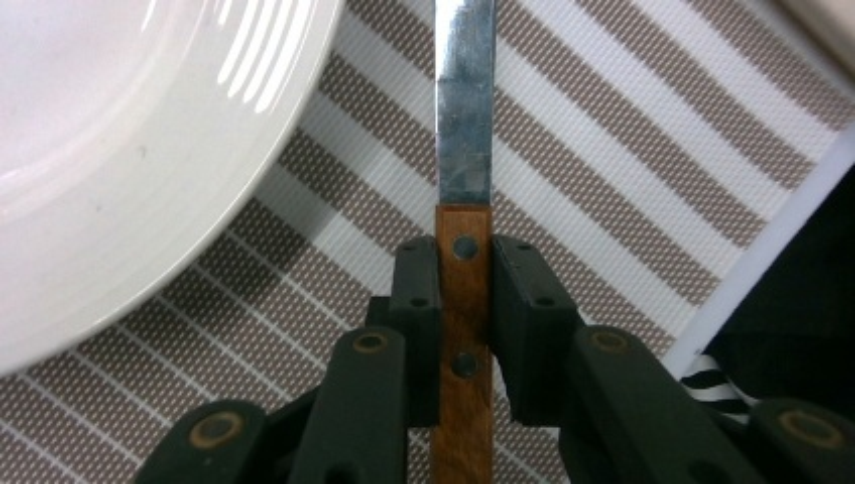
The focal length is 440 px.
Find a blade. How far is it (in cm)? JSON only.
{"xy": [458, 166], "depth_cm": 9.4}
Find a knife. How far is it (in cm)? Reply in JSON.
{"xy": [460, 438], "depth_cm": 9.2}
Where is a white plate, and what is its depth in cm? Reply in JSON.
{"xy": [156, 89], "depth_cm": 11.1}
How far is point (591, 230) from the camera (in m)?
0.130
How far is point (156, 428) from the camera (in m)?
0.124
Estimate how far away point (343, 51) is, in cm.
12.3
